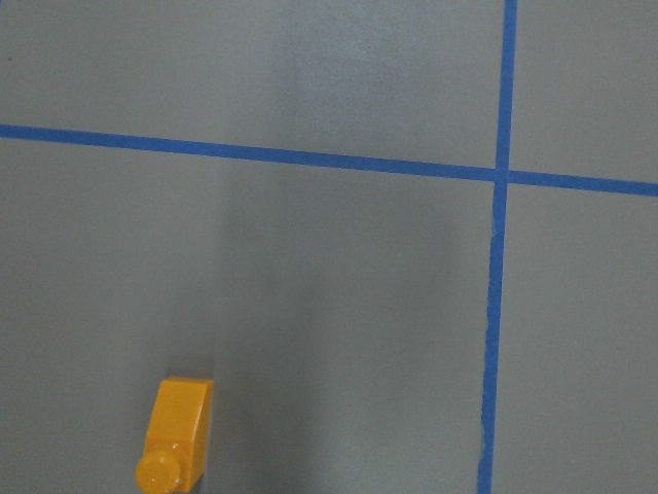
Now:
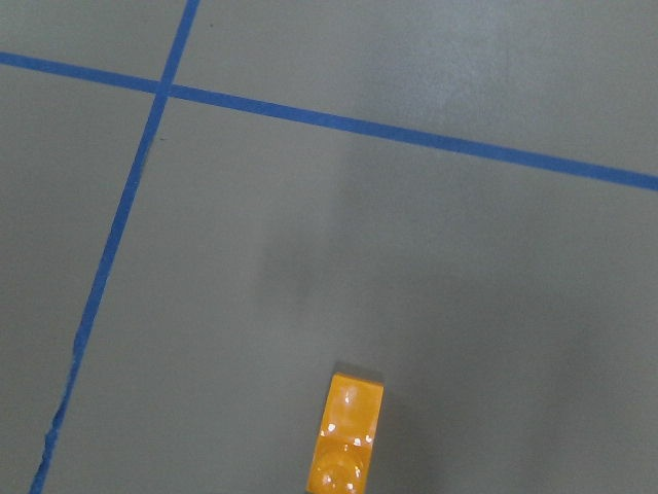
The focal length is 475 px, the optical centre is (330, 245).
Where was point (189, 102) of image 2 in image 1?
[3, 137]
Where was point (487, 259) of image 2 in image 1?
[297, 256]
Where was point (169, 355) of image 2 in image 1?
[11, 385]
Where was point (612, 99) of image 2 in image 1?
[393, 101]
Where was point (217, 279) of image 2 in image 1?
[50, 306]
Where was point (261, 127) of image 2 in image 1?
[77, 155]
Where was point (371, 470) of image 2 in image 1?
[211, 458]
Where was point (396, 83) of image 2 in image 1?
[202, 102]
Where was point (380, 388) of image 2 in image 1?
[208, 386]
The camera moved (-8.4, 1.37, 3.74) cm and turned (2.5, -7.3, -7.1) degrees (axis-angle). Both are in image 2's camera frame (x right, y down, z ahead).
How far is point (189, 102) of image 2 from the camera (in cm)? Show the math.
In image 1: (3, 137)
Lens distortion: small
Corrected for the turn = (3, 137) rotated by (-2.5, 7.3, 7.1) degrees = (101, 133)
Parallax in x = 101 - 189 = -88 px
Pixels from centre = 101 - 330 = -229 px
Depth = (focal length × move right - pixels from centre × move ahead) / parallax = (475 × (-8.4) - (-229) × 3.74) / (-88) = (-3990 - (-856.46)) / (-88) = -3133.54 / (-88) = 35.6 cm
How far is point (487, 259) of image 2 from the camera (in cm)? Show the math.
In image 1: (297, 256)
Lens distortion: small
Corrected for the turn = (297, 256) rotated by (-2.5, 7.3, 7.1) degrees = (355, 276)
Parallax in x = 355 - 487 = -132 px
Pixels from centre = 355 - 330 = 25 px
Depth = (focal length × move right - pixels from centre × move ahead) / parallax = (475 × (-8.4) - 25 × 3.74) / (-132) = (-3990 - 93.5) / (-132) = -4083.5 / (-132) = 30.9 cm
